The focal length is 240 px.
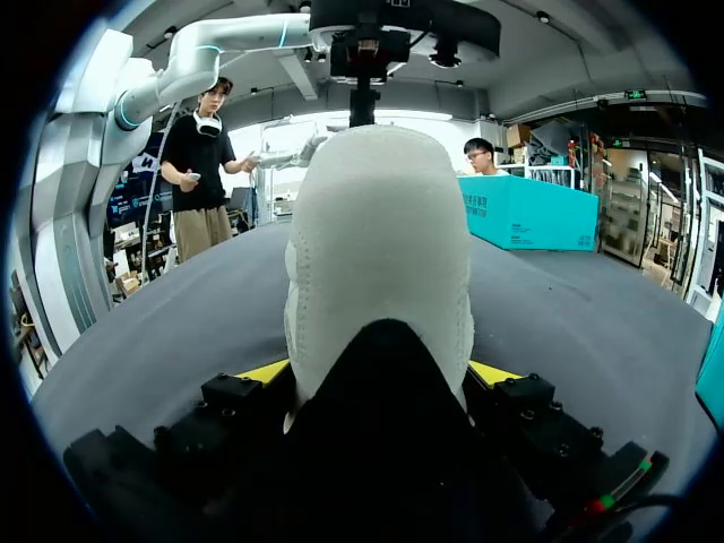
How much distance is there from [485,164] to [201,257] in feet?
5.440

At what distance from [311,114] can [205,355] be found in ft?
16.982

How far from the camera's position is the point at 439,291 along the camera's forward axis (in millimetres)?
74

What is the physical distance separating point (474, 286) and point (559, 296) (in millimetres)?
105

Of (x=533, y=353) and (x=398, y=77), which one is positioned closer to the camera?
(x=533, y=353)

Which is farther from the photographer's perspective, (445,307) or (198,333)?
(198,333)

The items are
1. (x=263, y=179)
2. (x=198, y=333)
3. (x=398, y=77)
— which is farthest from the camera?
(x=398, y=77)

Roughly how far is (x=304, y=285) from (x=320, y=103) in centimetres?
528.5

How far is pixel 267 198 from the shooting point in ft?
6.410

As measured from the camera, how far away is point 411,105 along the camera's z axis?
3.930m

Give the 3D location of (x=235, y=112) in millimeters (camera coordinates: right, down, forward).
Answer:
(-3157, -3639, 3539)

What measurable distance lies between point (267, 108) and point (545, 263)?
5.547 meters

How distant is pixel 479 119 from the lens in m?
4.065

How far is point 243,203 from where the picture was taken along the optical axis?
1994mm

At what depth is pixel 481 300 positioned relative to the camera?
0.218m

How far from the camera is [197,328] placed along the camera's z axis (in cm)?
16.8

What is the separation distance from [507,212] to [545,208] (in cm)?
9.6

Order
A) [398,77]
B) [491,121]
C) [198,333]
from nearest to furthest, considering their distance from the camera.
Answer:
1. [198,333]
2. [398,77]
3. [491,121]

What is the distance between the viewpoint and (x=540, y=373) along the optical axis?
0.389 ft

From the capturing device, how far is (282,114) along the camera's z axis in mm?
3761

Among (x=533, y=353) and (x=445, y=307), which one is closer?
(x=445, y=307)

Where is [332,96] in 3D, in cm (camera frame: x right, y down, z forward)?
(-97.9, -371.8, 375.3)

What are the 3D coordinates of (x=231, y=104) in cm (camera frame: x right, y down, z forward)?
(-330.8, -387.3, 343.6)
